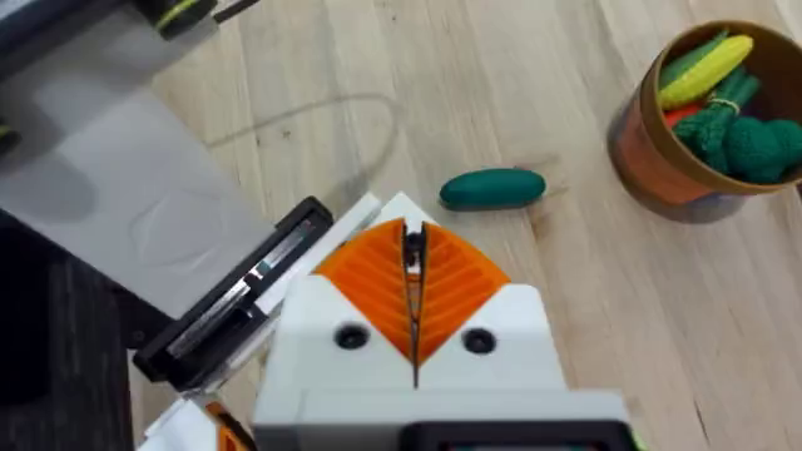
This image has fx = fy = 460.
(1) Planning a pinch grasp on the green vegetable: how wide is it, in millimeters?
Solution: 36 millimeters
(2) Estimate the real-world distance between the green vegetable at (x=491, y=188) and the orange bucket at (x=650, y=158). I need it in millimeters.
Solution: 128 millimeters
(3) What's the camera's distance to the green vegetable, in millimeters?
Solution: 394 millimeters
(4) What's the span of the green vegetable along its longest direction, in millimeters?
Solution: 92 millimeters
